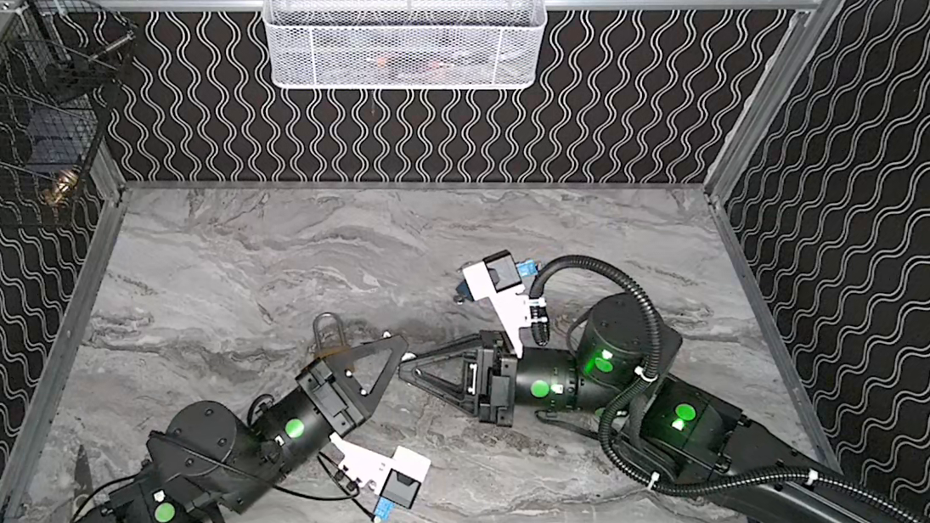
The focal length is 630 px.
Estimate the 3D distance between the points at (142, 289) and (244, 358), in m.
0.231
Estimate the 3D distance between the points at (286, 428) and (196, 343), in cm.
52.1
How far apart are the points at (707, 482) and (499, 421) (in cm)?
16.5
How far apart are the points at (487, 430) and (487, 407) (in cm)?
40.4
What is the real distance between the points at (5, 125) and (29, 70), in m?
0.119
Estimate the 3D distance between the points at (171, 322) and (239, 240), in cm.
19.5
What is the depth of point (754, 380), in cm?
97.1
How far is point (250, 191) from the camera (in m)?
1.217
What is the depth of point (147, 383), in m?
0.969
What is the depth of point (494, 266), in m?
0.561
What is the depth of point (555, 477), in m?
0.880
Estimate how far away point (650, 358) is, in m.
0.466
